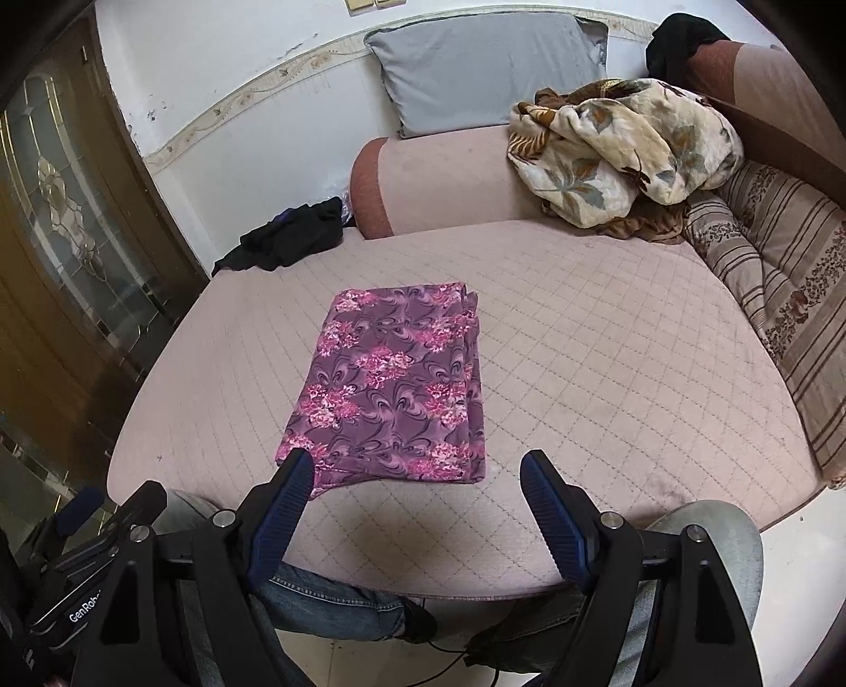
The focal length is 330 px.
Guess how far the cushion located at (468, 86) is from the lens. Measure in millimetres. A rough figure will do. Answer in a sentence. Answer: The cushion located at (468, 86) sits 591 mm from the camera.
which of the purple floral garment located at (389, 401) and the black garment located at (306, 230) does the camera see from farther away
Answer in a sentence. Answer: Out of the purple floral garment located at (389, 401) and the black garment located at (306, 230), the one further from the camera is the black garment.
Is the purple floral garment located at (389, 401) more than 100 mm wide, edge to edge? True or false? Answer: true
